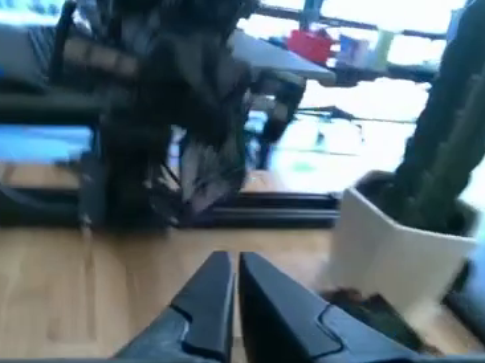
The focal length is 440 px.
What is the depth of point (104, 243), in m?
0.522
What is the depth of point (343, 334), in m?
0.067
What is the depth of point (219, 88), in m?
0.310
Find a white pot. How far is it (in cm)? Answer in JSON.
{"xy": [396, 260], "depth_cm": 40.8}
